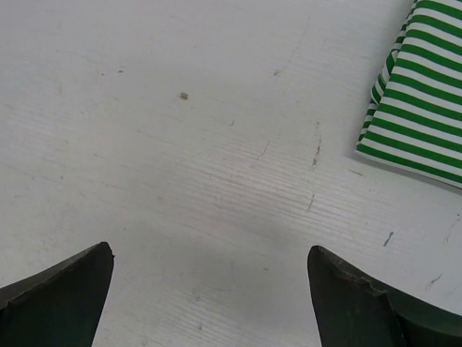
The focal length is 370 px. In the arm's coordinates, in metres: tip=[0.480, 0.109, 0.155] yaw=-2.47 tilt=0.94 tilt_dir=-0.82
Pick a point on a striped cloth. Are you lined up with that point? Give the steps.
Striped cloth: at (445, 116)
Spot straight below the gripper: (234, 244)
Gap right in the picture ≈ 0.142 m
Gap up in the picture ≈ 0.087 m
Picture right, in the arm's axes = (cos(yaw), sin(yaw)) = (cos(-2.47), sin(-2.47)) = (-0.783, -0.622)
Picture up, in the arm's axes = (-sin(yaw), cos(yaw)) = (0.622, -0.783)
Move = gap right × picture right + gap up × picture up = 0.142 × (-0.783, -0.622) + 0.087 × (0.622, -0.783) = (-0.057, -0.156) m
Goal = tip + move = (0.480, 0.109) + (-0.057, -0.156) = (0.423, -0.047) m
Distance to move = √((-0.057)² + (-0.156)²) = 0.166 m
Lined up (within 0.02 m)? 0.166 ≥ 0.02, so no
